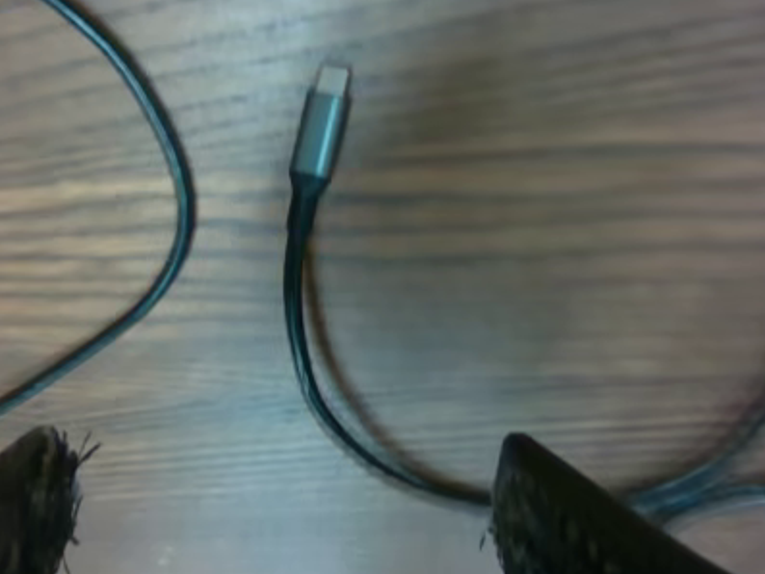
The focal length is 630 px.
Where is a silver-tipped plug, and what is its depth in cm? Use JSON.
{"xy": [324, 120], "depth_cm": 15.8}
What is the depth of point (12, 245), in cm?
19.1
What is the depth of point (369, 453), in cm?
19.8
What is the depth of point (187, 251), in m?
0.183
